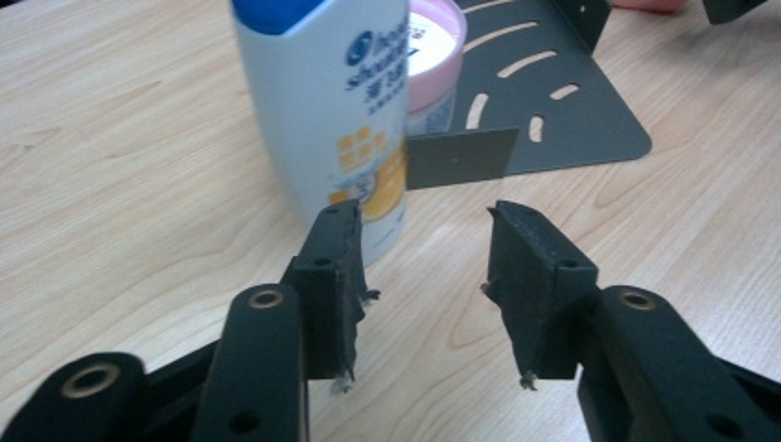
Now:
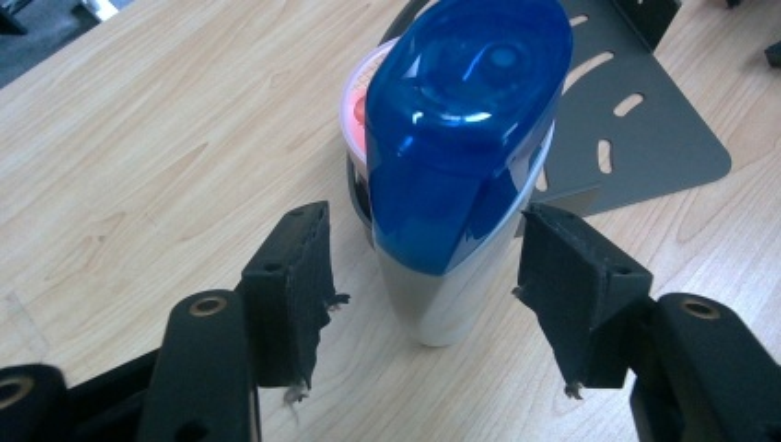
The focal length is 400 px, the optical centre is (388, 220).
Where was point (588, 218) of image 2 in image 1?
[512, 177]
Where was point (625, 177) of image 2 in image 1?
[552, 147]
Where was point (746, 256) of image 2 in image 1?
[658, 224]
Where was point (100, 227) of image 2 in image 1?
[30, 138]
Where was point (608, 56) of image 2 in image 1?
[552, 53]
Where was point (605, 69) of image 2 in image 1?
[547, 62]
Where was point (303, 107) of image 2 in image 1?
hidden
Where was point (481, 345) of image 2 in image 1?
[386, 276]
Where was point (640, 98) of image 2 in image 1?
[575, 88]
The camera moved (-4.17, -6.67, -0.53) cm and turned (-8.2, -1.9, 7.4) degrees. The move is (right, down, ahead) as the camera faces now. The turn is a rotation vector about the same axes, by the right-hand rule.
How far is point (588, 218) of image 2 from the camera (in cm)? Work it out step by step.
In image 1: (512, 177)
Lens distortion: small
Corrected for the turn = (512, 177) rotated by (8.2, 1.9, -7.4) degrees = (520, 100)
Parallax in y = 100 - 218 = -118 px
Pixels from centre = 100 - 220 = -120 px
Depth = (focal length * move down - pixels from centre * move ahead) / parallax = (400 * (-6.67) - (-120) * (-0.53)) / (-118) = (-2668 - 63.6) / (-118) = -2731.6 / (-118) = 23.1 cm
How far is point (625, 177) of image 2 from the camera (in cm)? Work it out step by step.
In image 1: (552, 147)
Lens distortion: small
Corrected for the turn = (552, 147) rotated by (8.2, 1.9, -7.4) degrees = (560, 61)
Parallax in y = 61 - 177 = -116 px
Pixels from centre = 61 - 220 = -159 px
Depth = (focal length * move down - pixels from centre * move ahead) / parallax = (400 * (-6.67) - (-159) * (-0.53)) / (-116) = (-2668 - 84.27) / (-116) = -2752.27 / (-116) = 23.7 cm
